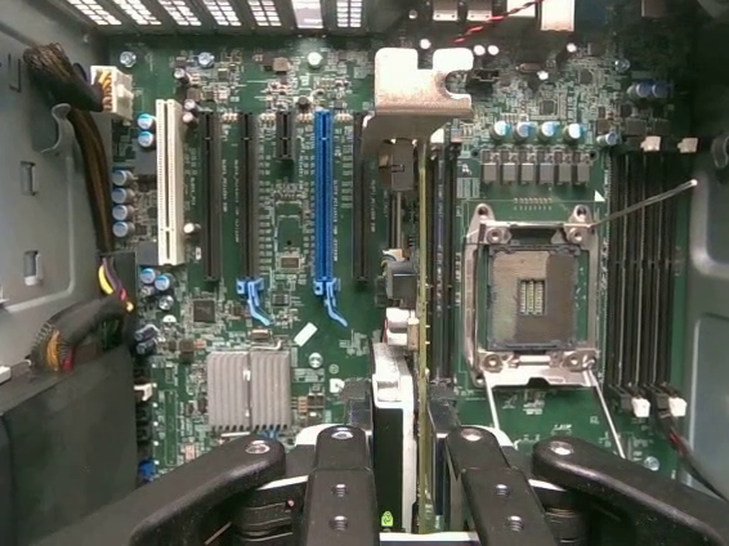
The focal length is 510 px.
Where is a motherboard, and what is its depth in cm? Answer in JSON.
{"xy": [272, 237], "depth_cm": 27.7}
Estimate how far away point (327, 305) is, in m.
0.266
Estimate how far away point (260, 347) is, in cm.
27.4
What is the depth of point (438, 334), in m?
0.280
